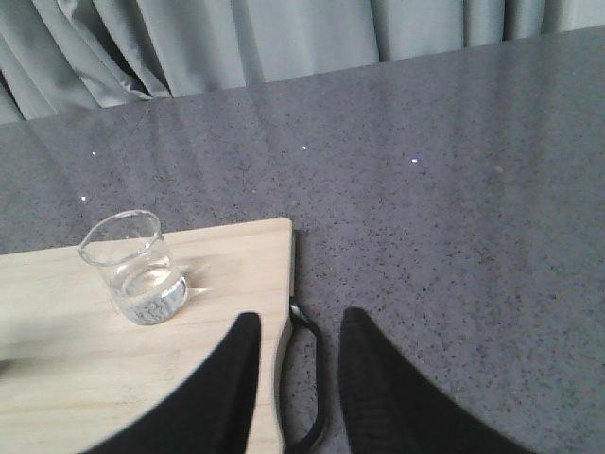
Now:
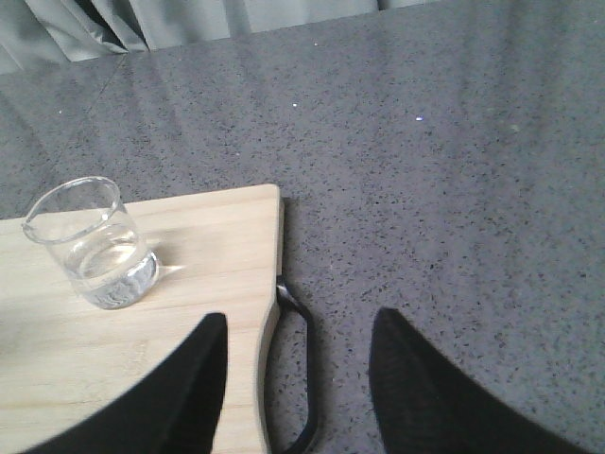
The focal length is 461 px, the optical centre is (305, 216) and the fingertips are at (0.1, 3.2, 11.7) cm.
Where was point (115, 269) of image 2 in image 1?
[152, 290]
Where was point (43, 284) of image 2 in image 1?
[86, 304]
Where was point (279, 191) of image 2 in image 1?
[291, 224]
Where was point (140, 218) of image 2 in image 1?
[172, 247]
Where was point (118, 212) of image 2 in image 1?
[158, 240]
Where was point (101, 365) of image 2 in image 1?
[140, 372]
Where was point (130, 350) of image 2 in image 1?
[165, 359]
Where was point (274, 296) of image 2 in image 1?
[288, 314]
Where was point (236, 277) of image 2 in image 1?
[255, 298]
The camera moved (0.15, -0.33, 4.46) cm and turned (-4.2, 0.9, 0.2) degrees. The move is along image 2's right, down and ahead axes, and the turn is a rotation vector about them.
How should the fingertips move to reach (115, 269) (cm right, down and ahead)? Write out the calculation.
Same point in image 1: (152, 290)
Lens distortion: small
Corrected for the turn = (152, 290) rotated by (4.2, -0.9, -0.2) degrees = (146, 257)
Parallax in x = 146 - 115 = 31 px
Pixels from centre = 146 - 305 = -159 px
Depth = (focal length · move right - pixels from centre · move ahead) / parallax = (461 · 0.15 - (-159) · 4.46) / 31 = (69.15 - (-709.14)) / 31 = 778.29 / 31 = 25.1 cm
Right of the camera = (x - centre x) · depth / focal length = (115 - 305) · 25.1 / 461 = -10.3 cm
Down from the camera = (y - centre y) · depth / focal length = (269 - 216) · 25.1 / 461 = 2.9 cm
From the fingertips = (right, down, depth) - fingertips = (-10.3, 2.9, 25.1) - (0.1, 3.2, 11.7) = (-10.4, -0.3, 13.4) cm
Would closing now pinch that exact spot? no
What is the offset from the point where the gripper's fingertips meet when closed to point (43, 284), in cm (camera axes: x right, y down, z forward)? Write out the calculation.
Same point in image 1: (86, 304)
Lens distortion: small
Corrected for the turn = (86, 304) rotated by (4.2, -0.9, -0.2) degrees = (80, 271)
Parallax in x = 80 - 43 = 37 px
Pixels from centre = 80 - 305 = -225 px
Depth = (focal length · move right - pixels from centre · move ahead) / parallax = (461 · 0.15 - (-225) · 4.46) / 37 = (69.15 - (-1003.5)) / 37 = 1072.65 / 37 = 29.0 cm
Right of the camera ≈ -16.3 cm
Down from the camera ≈ 4.2 cm
From the fingertips = (right, down, depth) - fingertips = (-16.3, 4.2, 29.0) - (0.1, 3.2, 11.7) = (-16.4, 1.0, 17.3) cm
Would closing now pinch that exact spot? no
